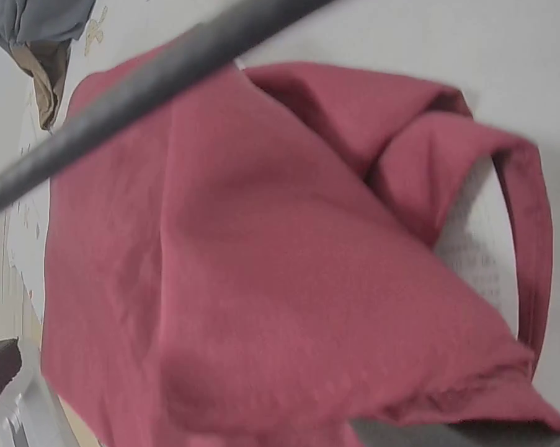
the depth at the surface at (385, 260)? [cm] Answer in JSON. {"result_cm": 8.8}
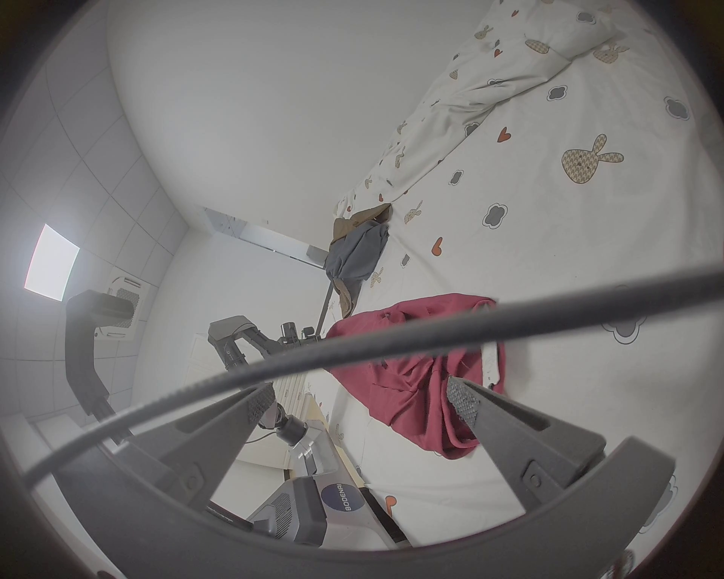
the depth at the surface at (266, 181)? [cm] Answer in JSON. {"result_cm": 151.9}
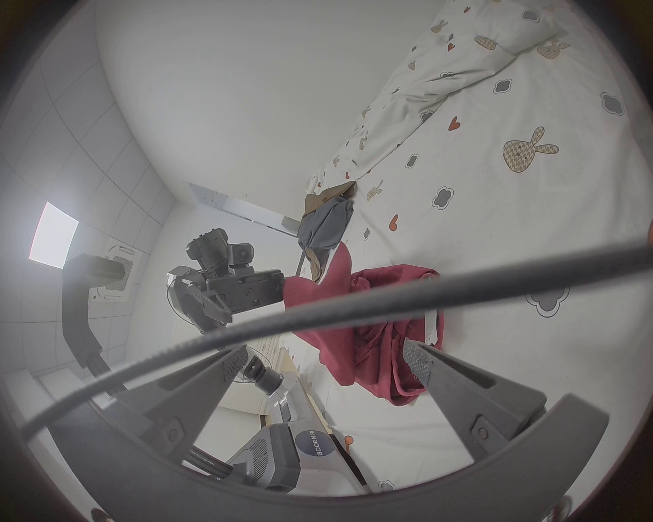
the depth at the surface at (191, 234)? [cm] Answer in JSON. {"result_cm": 274.3}
